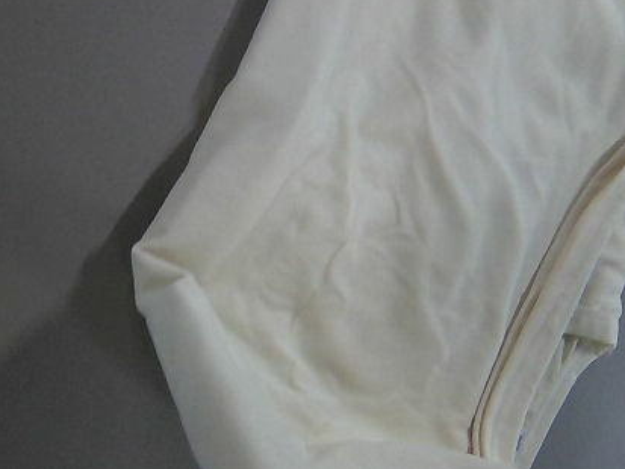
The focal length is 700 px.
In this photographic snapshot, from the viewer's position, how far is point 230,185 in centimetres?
27.8

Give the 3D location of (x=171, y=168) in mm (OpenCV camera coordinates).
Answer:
(-55, -26, 275)

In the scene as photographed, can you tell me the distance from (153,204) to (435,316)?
0.497 feet

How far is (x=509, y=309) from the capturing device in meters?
0.381

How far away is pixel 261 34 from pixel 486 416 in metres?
0.226

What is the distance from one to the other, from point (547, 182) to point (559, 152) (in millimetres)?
18

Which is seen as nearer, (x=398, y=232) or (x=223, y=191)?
(x=223, y=191)

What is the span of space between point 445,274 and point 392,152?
6.7cm

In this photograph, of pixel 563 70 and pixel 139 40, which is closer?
pixel 139 40

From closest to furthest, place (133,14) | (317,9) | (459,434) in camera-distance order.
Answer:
1. (133,14)
2. (317,9)
3. (459,434)

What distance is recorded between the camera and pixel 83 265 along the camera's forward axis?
0.260 m

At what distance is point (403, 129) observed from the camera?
0.329 meters

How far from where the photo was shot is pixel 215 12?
0.278 m

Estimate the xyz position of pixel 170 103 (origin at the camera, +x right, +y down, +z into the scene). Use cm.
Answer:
(-5.4, -5.0, 27.2)

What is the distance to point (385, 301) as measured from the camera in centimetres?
32.9

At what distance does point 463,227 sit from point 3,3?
223mm

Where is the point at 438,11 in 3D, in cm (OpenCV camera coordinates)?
(5.7, -10.2, 33.4)

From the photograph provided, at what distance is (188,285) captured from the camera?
24.8 centimetres

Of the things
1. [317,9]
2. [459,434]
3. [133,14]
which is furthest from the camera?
[459,434]

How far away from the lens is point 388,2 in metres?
0.319

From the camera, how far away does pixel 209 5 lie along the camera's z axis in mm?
276

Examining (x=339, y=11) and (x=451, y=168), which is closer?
(x=339, y=11)

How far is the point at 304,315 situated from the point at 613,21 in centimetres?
24.6
